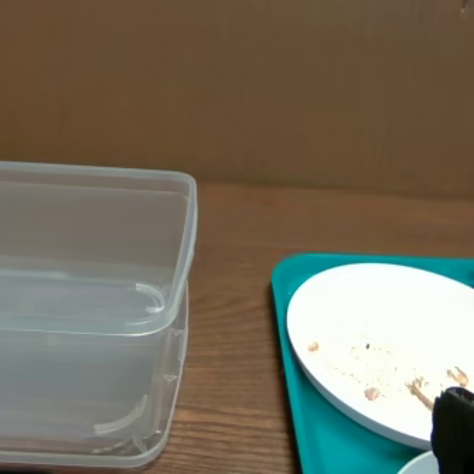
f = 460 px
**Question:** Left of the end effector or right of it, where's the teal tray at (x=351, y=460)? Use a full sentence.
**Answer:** Relative to the gripper, the teal tray at (x=351, y=460) is on the right.

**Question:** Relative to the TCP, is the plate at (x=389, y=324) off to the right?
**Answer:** yes

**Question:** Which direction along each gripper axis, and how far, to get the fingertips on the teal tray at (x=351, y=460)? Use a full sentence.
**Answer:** The fingertips will meet the teal tray at (x=351, y=460) after a gripper-frame move of 8.0 cm to the right, 16.0 cm down and 11.4 cm forward.

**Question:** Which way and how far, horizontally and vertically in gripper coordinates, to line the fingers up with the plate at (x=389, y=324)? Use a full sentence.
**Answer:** To center the plate at (x=389, y=324) on the tool axis, the gripper moves 13.9 cm to the right and 14.7 cm down.

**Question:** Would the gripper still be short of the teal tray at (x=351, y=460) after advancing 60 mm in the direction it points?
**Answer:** yes

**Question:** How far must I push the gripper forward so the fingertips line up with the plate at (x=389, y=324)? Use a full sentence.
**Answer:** The fingertips would draw level with the plate at (x=389, y=324) after a forward move of 23.1 cm.

